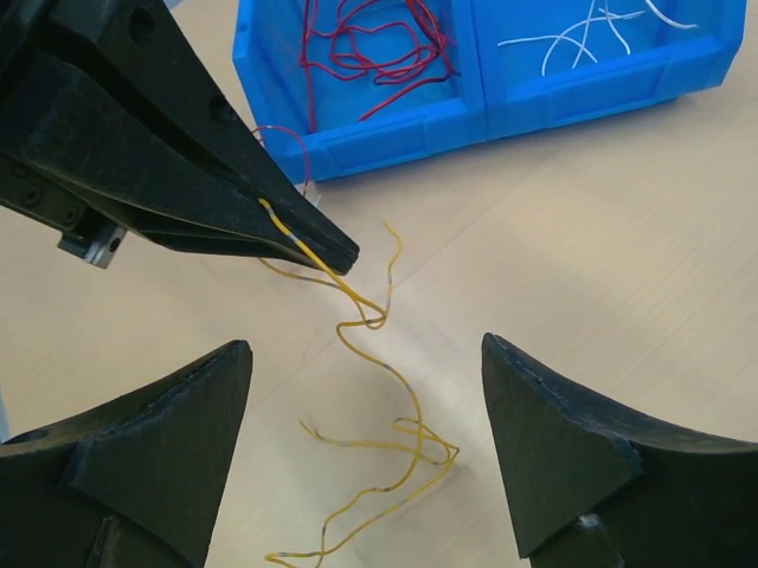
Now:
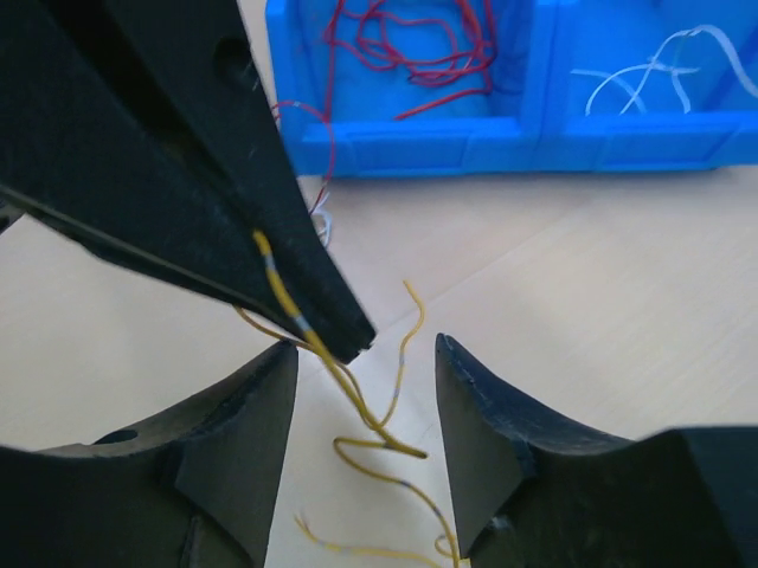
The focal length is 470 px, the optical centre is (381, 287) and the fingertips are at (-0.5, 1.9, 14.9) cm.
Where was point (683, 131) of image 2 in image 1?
[620, 74]
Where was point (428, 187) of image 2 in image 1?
[405, 172]
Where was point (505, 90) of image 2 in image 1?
[455, 73]
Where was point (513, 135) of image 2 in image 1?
[462, 112]
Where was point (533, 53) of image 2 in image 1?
[459, 36]
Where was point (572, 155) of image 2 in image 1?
[523, 118]
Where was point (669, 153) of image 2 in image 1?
[612, 96]
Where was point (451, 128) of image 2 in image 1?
[408, 117]
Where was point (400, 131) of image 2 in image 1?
[365, 130]
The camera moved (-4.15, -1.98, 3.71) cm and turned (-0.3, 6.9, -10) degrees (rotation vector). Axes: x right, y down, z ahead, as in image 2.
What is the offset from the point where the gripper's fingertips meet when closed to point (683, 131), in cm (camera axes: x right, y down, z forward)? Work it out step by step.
Match in image 1: (620, 74)
Lens distortion: small
Corrected for the turn = (620, 74) rotated by (0.3, -6.9, 10) degrees = (584, 121)
Parallax in x = 584 − 683 = -99 px
Pixels from centre = 584 − 381 = 203 px
Depth = (focal length × move right − pixels from centre × move ahead) ÷ parallax = (470 × (-4.15) − 203 × 3.71) ÷ (-99) = (-1950.5 − 753.13) ÷ (-99) = -2703.63 ÷ (-99) = 27.3 cm
Right of the camera ≈ 17.9 cm
Down from the camera ≈ -9.2 cm
From the fingertips = (right, down, depth) − fingertips = (17.9, -9.2, 27.3) − (-0.5, 1.9, 14.9) = (18.4, -11.1, 12.4) cm
Would closing now pinch that exact spot? no
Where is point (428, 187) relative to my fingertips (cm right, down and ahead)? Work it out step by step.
Match in image 1: (405, 172)
Lens distortion: small
Corrected for the turn = (405, 172) rotated by (0.3, -6.9, 10) degrees = (368, 171)
Parallax in x = 368 − 428 = -60 px
Pixels from centre = 368 − 381 = -13 px
Depth = (focal length × move right − pixels from centre × move ahead) ÷ parallax = (470 × (-4.15) − (-13) × 3.71) ÷ (-60) = (-1950.5 − (-48.23)) ÷ (-60) = -1902.27 ÷ (-60) = 31.7 cm
Right of the camera = (x − centre x) × depth ÷ focal length = (428 − 381) × 31.7 ÷ 470 = 3.2 cm
Down from the camera = (y − centre y) × depth ÷ focal length = (187 − 287) × 31.7 ÷ 470 = -6.7 cm
From the fingertips = (right, down, depth) − fingertips = (3.2, -6.7, 31.7) − (-0.5, 1.9, 14.9) = (3.7, -8.6, 16.8) cm
Would closing now pinch that exact spot? no
